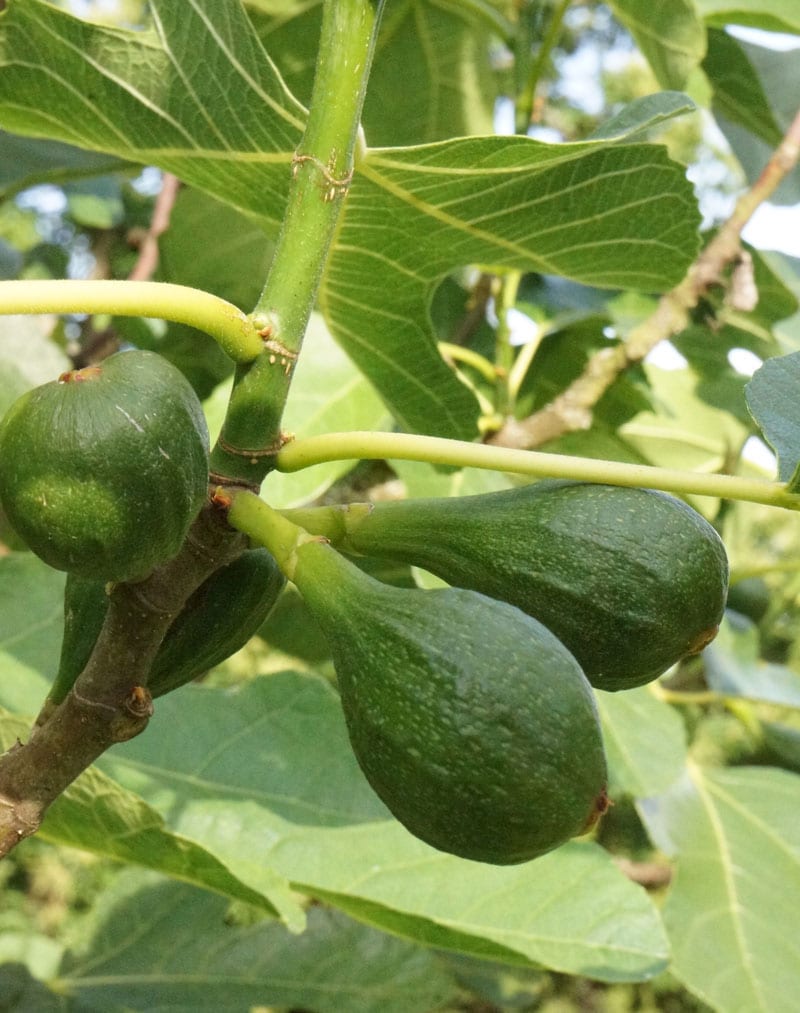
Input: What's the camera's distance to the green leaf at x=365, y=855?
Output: around 16.3 inches
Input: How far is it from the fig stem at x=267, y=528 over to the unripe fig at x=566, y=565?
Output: around 1.8 inches
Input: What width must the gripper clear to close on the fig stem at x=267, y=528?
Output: around 0.2 inches
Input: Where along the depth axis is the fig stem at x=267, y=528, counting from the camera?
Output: around 11.1 inches
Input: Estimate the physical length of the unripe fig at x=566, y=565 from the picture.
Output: around 2.7 inches
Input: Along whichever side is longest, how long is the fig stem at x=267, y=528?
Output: around 0.6 inches
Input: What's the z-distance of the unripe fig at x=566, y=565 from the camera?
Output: around 11.0 inches
